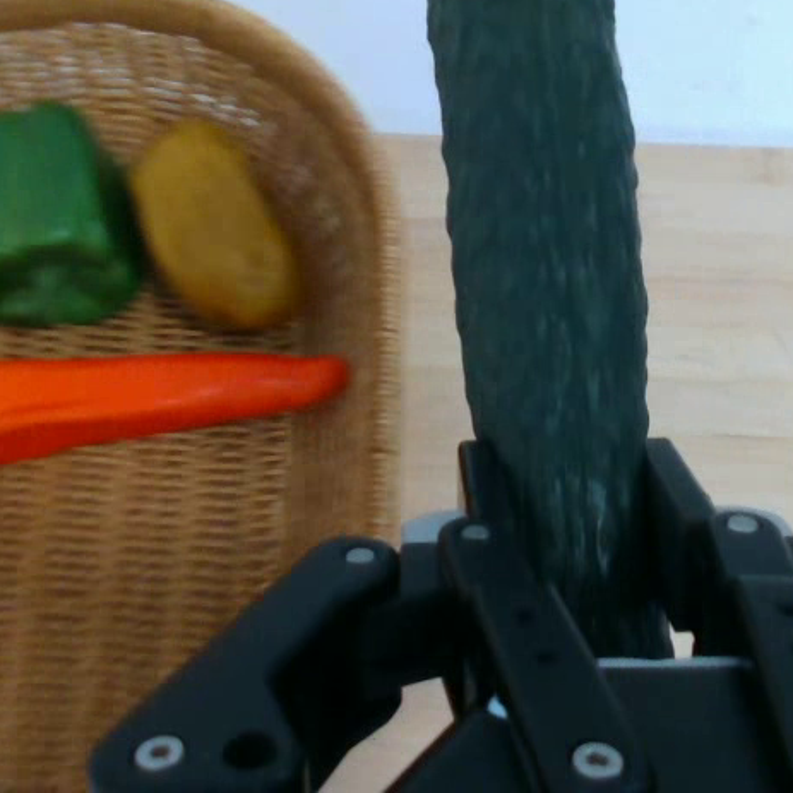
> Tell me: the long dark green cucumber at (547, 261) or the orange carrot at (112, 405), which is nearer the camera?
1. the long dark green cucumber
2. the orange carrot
1
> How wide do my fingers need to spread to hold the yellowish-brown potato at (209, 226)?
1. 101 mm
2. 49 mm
2
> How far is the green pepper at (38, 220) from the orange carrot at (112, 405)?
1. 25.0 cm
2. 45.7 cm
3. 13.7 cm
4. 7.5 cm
4
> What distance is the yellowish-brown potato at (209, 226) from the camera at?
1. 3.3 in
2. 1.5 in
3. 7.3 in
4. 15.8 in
4
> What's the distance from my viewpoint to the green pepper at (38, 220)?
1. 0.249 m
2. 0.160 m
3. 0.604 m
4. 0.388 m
4
